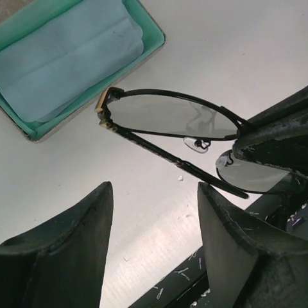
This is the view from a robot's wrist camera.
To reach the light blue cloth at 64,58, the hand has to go left.
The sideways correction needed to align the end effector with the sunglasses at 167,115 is 6 millimetres to the right.
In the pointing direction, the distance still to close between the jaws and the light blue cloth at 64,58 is 147 millimetres.
